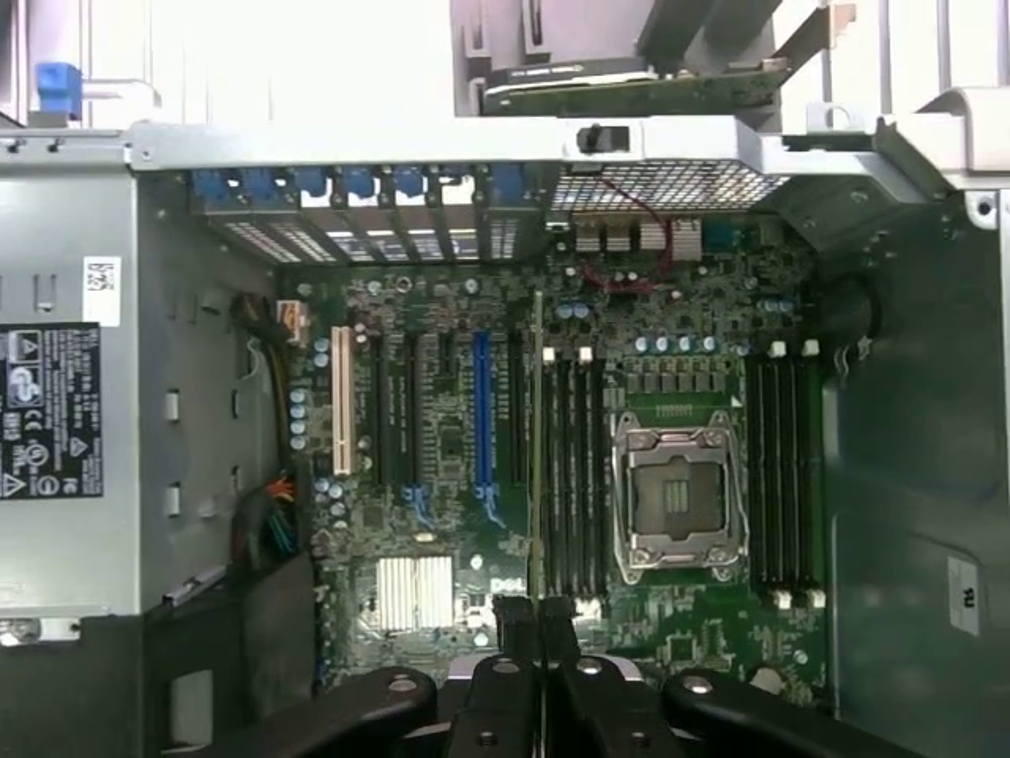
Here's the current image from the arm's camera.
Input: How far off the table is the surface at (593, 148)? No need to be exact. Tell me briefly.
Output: Measured up from the table, the surface at (593, 148) is at 16 cm.
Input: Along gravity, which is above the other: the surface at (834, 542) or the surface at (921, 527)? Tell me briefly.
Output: Of the surface at (834, 542) and the surface at (921, 527), the surface at (921, 527) is higher.
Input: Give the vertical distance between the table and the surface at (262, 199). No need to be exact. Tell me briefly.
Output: The surface at (262, 199) is 12 cm above the table.
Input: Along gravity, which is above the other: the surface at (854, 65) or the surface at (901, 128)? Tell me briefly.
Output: The one that's higher is the surface at (901, 128).
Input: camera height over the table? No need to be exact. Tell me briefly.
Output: The camera is 37 cm above the table.
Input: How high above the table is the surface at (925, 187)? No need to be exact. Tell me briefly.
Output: Relative to the table, the height of the surface at (925, 187) is 14 cm.
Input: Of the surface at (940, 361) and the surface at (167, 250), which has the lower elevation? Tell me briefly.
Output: The one that's lower is the surface at (940, 361).
